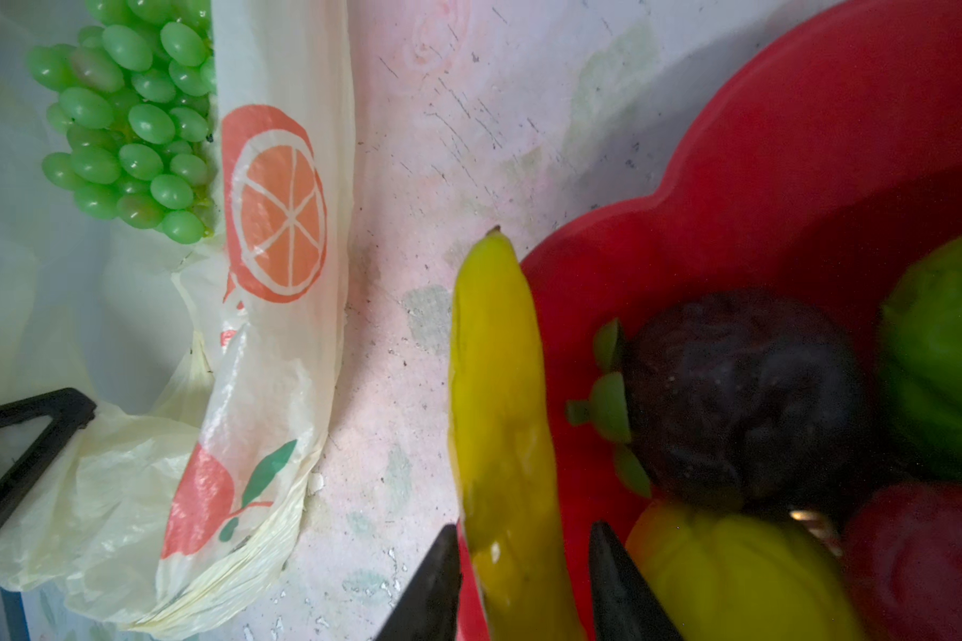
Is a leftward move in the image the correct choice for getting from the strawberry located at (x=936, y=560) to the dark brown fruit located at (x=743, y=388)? yes
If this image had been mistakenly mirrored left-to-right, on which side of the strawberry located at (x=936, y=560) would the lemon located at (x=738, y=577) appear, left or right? right
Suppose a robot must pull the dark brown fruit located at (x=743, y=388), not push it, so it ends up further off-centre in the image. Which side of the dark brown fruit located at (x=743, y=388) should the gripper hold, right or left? right
